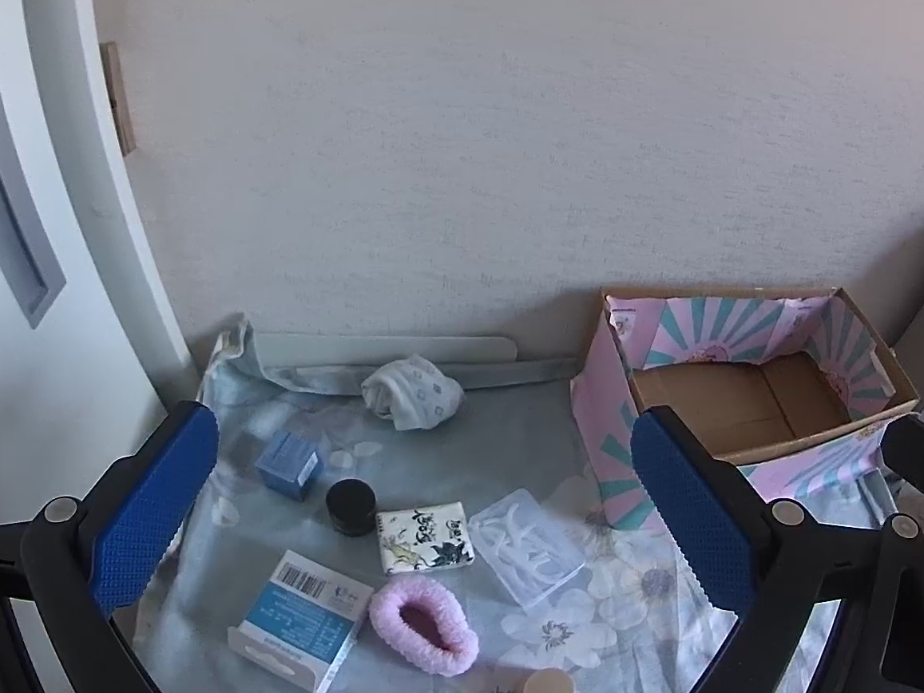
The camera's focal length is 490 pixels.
(1) To fix the centring error on the barcode, should the camera be rotated right or left?
Solution: left
(2) To drag the barcode toward the centre of the photo, which way should it be pulled, right or left?
Solution: right
